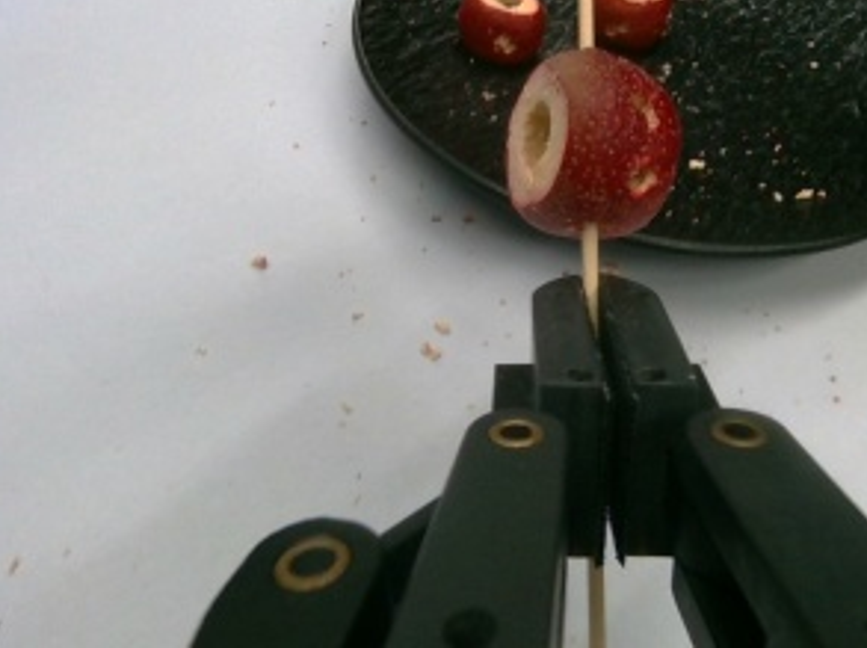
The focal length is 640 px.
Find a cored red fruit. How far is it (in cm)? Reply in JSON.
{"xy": [596, 122], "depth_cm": 8.0}
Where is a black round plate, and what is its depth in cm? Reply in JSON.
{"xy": [803, 72], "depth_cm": 23.7}
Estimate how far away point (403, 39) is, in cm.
21.1
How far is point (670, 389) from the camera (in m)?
0.073
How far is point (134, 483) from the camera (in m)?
0.137
